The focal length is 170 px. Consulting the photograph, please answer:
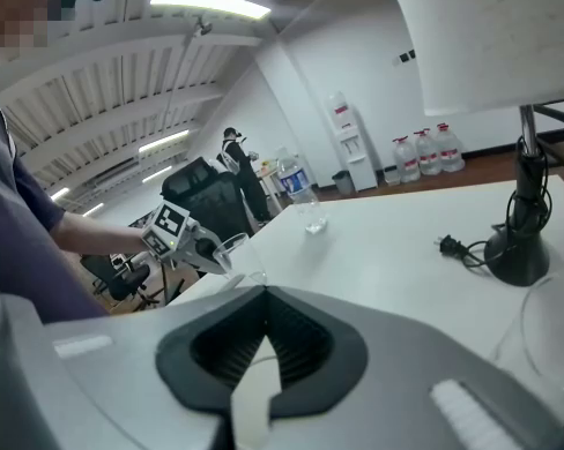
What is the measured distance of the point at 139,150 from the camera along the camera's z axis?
2.73 m

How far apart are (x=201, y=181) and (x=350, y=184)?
6.617 feet

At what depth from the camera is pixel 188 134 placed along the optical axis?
3.84 metres

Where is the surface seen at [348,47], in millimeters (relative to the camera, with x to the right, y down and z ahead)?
(846, -2054, 1383)

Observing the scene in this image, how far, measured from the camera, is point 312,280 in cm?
31.5

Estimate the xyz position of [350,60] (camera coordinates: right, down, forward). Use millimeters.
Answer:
(875, -1925, 1477)

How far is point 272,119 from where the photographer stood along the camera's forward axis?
268.7cm

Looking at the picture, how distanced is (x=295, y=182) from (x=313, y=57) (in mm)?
2457

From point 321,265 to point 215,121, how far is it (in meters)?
4.24

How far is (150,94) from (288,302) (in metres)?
3.54

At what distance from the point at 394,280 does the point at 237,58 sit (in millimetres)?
3688

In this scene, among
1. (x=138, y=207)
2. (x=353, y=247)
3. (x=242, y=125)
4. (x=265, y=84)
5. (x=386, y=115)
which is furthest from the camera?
(x=138, y=207)

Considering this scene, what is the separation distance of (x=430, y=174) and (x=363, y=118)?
3.508 ft

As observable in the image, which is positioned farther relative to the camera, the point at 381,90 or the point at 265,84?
the point at 265,84

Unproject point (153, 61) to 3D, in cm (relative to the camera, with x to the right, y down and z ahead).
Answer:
(-168.5, -210.6, 132.3)

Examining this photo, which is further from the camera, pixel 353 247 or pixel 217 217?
pixel 217 217

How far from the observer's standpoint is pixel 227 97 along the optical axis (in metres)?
2.83

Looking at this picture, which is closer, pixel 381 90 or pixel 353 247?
pixel 353 247

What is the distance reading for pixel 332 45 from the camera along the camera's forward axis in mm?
1446

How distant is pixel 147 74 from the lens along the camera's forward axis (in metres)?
1.48

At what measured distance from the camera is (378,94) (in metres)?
1.58

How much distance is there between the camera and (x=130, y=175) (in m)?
3.34

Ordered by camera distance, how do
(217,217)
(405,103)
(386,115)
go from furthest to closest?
(386,115)
(405,103)
(217,217)
